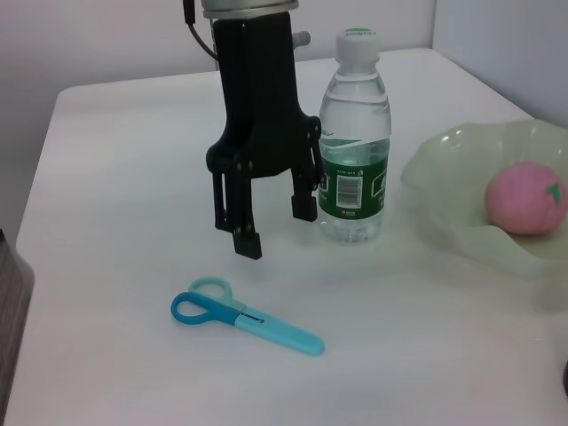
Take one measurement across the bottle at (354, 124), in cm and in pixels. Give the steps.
Real size ≈ 17.8 cm
Endpoints: (353, 240), (355, 28)
Apparent size = √((355 − 353)² + (240 − 28)²) = 212 px
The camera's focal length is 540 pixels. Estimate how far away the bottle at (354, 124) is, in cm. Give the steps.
Depth = focal length × real size / apparent size = 540 × 17.8 / 212 = 45.3 cm
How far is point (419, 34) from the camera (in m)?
0.899
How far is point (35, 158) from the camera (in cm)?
87.2
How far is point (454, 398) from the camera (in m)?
0.350
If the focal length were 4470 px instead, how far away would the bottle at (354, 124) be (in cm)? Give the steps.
Depth = focal length × real size / apparent size = 4470 × 17.8 / 212 = 375.3 cm
